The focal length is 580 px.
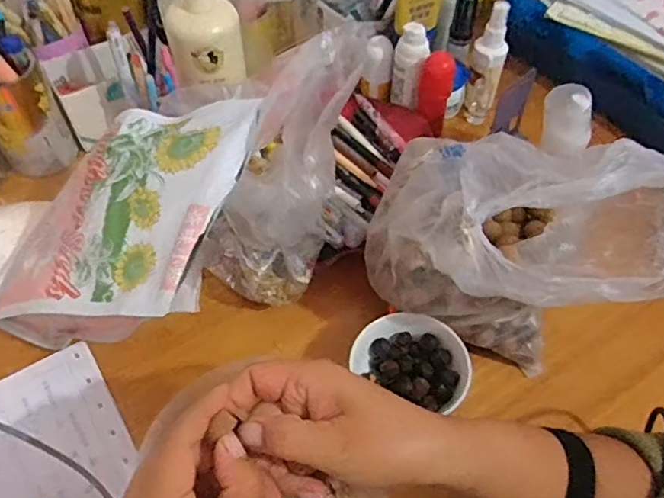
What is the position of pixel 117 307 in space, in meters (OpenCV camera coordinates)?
(-0.141, 0.040, 0.389)

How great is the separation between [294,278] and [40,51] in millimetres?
381

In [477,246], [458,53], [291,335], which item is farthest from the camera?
[458,53]

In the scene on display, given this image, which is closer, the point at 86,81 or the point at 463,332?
the point at 463,332

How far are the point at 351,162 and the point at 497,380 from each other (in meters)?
0.271

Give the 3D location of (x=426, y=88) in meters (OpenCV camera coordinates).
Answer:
(0.108, -0.178, 0.669)

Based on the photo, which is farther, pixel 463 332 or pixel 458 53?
pixel 458 53

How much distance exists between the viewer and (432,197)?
43.9 cm

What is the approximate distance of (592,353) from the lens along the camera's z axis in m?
0.526

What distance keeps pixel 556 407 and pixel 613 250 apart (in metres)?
0.154

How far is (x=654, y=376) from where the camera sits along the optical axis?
0.523 m

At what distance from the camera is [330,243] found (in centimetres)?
56.5

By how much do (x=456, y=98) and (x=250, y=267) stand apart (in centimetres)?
36.2

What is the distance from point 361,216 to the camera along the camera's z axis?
590 millimetres

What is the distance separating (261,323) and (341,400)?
0.247m

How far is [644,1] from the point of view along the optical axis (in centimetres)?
69.9

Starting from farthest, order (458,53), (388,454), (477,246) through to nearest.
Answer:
(458,53) → (477,246) → (388,454)

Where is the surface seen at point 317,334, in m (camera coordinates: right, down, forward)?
(-0.012, 0.080, 0.526)

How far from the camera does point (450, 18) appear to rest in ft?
2.384

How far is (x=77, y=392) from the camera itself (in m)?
0.506

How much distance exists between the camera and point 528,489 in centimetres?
32.7

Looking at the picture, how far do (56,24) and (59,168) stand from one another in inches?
5.79

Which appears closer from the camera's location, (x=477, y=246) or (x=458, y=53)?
(x=477, y=246)
